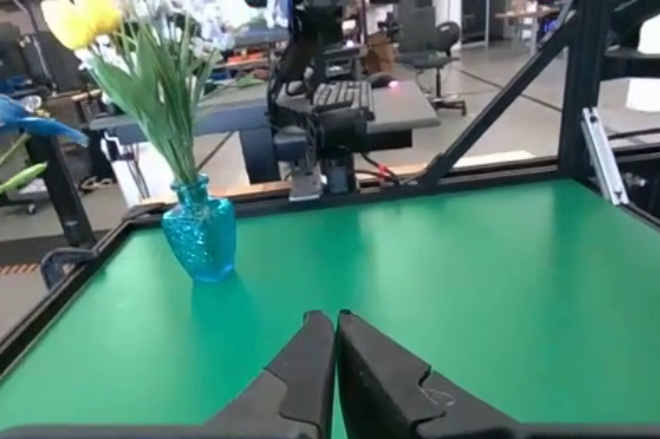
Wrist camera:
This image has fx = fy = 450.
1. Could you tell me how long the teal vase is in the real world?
~13.1 centimetres
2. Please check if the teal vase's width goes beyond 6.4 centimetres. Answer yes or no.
yes
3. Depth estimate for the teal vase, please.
~51.1 centimetres
